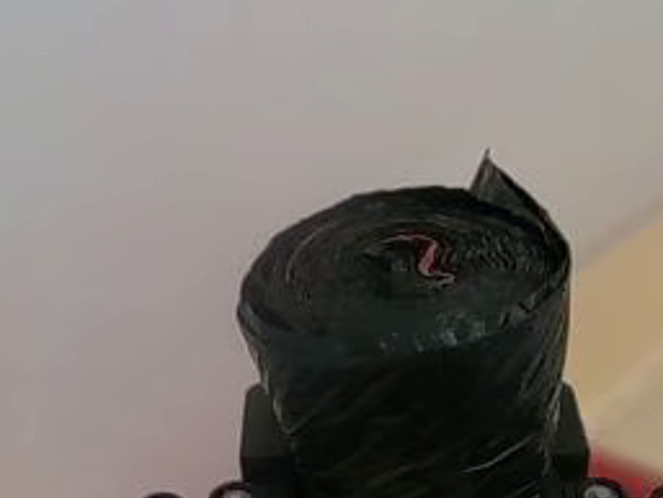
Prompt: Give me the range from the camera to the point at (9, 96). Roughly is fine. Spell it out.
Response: Thirty-seven centimetres.

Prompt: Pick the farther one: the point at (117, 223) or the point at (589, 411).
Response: The point at (589, 411).

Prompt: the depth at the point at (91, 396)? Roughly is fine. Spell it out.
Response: Forty-one centimetres.

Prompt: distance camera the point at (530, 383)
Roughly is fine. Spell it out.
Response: Fourteen centimetres.

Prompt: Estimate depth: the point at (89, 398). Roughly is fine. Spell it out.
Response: Forty-one centimetres.

